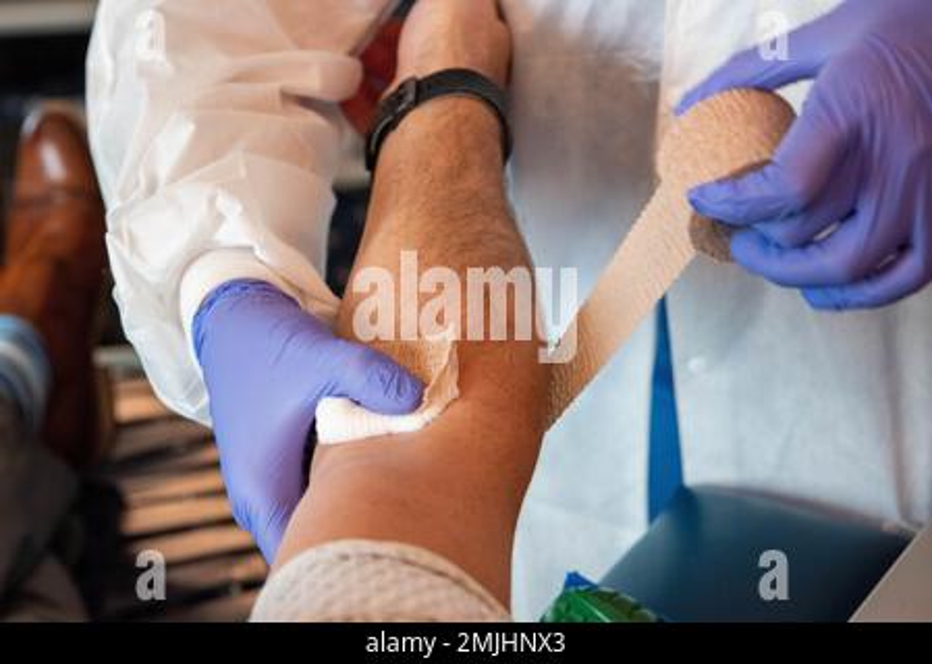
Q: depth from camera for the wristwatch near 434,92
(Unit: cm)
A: That's 90 cm.
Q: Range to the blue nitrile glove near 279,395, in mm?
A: About 767 mm.
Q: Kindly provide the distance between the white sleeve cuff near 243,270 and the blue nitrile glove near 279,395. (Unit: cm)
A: Estimated: 8 cm.
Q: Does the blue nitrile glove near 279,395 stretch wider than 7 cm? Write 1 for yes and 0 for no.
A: 1
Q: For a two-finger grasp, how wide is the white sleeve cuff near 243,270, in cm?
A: 8 cm or so.
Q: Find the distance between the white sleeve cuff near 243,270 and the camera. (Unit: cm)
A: It's about 82 cm away.
